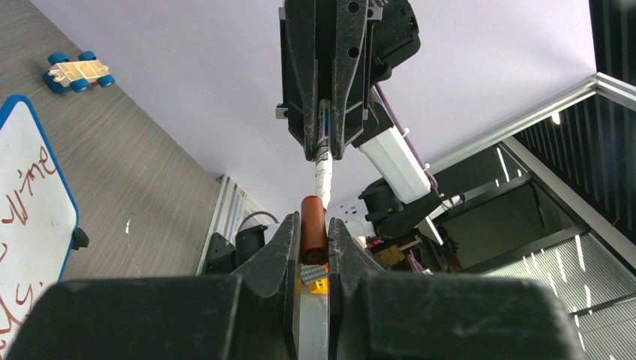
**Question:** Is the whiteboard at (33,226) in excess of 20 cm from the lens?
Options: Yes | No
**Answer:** Yes

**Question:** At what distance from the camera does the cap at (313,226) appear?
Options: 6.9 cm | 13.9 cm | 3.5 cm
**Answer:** 13.9 cm

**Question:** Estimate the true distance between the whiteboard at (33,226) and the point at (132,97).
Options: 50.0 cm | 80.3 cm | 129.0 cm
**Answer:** 50.0 cm

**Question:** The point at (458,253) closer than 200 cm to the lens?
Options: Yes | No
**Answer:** No

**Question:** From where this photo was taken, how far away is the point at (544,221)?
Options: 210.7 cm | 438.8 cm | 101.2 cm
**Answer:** 438.8 cm

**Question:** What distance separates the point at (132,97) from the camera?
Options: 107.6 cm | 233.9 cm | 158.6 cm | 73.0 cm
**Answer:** 73.0 cm

